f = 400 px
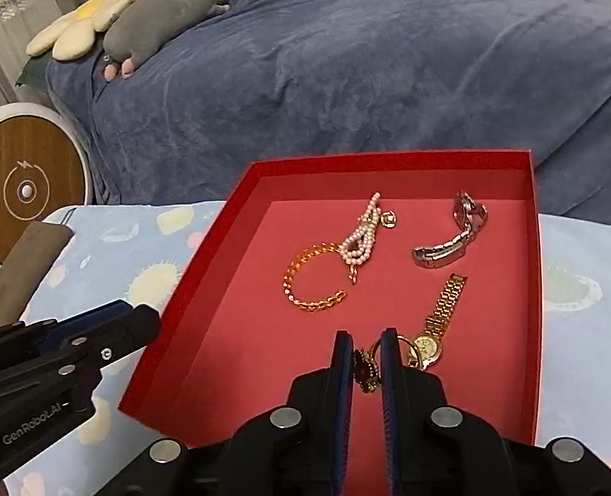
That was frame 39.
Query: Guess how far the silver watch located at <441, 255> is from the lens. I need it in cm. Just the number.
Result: 26.5
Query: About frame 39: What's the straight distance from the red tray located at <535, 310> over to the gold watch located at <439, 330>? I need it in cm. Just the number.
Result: 6.6
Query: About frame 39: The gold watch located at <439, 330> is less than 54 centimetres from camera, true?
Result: yes
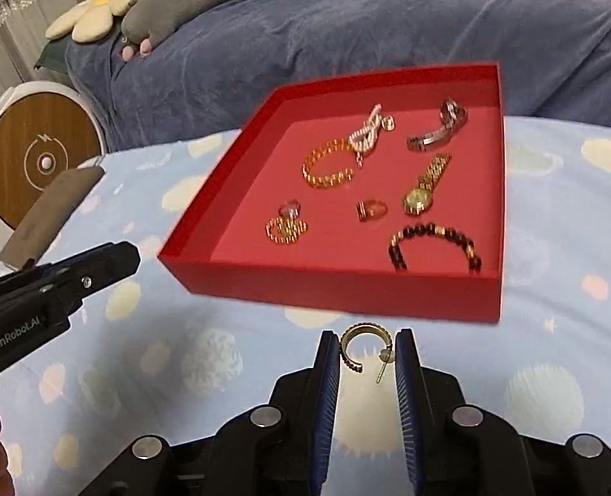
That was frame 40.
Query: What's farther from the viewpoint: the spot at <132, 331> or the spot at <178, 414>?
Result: spot at <132, 331>
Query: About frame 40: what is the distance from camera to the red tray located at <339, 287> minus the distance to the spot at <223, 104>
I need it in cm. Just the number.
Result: -73.3
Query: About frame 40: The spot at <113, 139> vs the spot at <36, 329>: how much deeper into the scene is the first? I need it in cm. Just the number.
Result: 108.6
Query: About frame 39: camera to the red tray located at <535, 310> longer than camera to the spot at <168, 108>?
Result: no
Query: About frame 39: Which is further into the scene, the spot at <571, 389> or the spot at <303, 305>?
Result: spot at <303, 305>
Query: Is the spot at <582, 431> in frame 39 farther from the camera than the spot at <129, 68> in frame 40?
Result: no
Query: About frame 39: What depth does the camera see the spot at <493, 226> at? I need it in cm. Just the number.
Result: 27.2
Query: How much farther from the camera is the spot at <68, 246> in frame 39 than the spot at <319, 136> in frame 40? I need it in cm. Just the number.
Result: 8.2
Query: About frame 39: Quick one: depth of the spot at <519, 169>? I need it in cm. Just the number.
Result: 25.8
